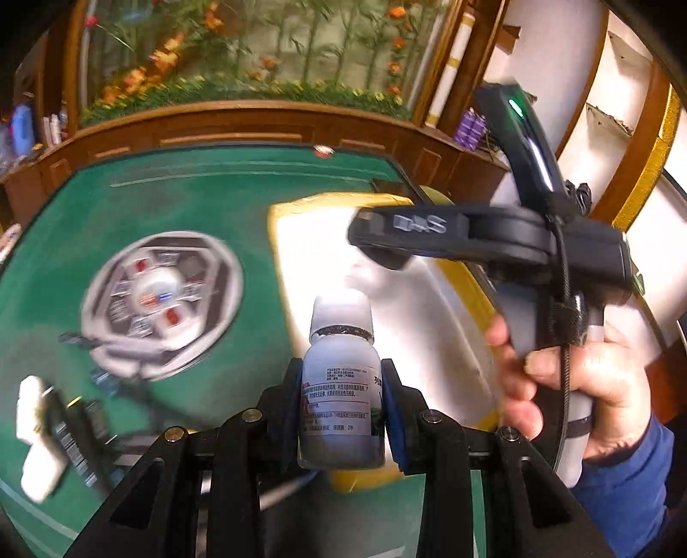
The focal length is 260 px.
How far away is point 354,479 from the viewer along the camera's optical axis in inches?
5.06

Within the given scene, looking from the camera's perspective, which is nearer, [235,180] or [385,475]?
[385,475]

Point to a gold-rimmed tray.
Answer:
(466, 279)

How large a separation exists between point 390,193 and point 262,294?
0.963ft

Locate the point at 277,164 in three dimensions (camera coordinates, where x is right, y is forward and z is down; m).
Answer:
(-0.111, 0.420, -0.235)

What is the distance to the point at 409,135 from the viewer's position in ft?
3.63

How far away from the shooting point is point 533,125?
68mm

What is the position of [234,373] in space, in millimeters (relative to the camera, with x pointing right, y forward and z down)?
(-82, 187, 60)

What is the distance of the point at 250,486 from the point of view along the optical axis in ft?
0.17

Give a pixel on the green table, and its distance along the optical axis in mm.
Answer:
[193,202], 310 mm

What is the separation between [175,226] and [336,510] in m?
0.34

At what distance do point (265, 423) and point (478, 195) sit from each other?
1.58 metres

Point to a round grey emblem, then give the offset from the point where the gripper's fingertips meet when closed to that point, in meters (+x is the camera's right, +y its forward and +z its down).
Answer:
(161, 296), offset (-0.169, 0.080, -0.035)

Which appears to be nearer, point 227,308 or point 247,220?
point 227,308

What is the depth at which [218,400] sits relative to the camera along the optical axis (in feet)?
0.56

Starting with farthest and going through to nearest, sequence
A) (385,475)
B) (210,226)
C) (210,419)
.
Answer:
(210,226), (210,419), (385,475)

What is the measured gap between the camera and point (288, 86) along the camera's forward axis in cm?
87.9

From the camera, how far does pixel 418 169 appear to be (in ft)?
4.05

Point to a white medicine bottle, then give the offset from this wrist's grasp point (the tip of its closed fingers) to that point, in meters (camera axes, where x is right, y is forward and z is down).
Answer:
(339, 386), offset (0.000, -0.039, -0.002)

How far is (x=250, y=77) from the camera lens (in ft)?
2.64

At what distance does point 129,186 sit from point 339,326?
1.507ft
